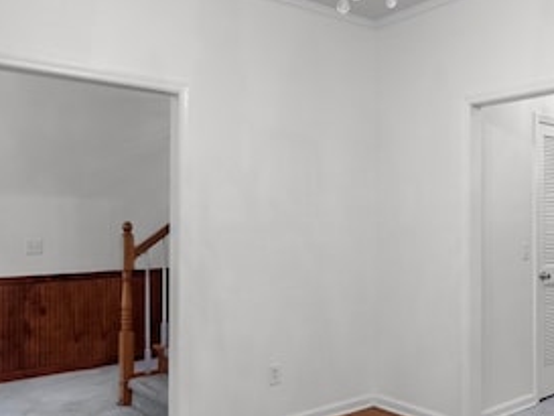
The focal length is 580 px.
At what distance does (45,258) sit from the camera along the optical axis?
5926mm

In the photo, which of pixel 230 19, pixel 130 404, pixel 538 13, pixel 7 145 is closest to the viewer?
pixel 538 13

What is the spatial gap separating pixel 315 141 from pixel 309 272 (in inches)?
36.4

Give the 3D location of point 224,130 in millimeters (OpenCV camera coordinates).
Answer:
(-302, -486, 3778)

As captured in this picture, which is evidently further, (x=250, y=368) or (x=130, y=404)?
(x=130, y=404)

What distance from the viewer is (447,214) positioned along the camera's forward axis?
381cm

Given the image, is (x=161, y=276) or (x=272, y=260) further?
(x=161, y=276)

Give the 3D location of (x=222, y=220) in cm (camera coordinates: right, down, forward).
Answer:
(-31, 7, 376)

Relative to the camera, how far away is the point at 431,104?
12.9 ft

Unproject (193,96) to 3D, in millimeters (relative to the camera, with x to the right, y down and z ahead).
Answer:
(-472, -677, 3672)

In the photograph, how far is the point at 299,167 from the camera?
13.3ft

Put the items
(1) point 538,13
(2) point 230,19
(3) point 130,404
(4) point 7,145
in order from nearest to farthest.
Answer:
(1) point 538,13 → (2) point 230,19 → (3) point 130,404 → (4) point 7,145

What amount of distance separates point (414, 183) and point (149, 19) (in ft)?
6.57

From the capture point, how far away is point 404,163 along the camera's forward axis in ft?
13.6

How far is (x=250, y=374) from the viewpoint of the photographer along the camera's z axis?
3.84m

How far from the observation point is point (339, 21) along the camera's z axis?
4.24 meters

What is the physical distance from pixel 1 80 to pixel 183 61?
2.91m

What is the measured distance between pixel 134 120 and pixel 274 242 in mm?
3091

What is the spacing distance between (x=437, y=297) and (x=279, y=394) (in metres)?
1.24

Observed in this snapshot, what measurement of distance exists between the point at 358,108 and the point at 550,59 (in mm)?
1526

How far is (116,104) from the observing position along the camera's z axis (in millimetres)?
6374

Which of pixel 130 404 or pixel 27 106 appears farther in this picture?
pixel 27 106

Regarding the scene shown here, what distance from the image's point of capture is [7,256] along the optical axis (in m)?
5.75
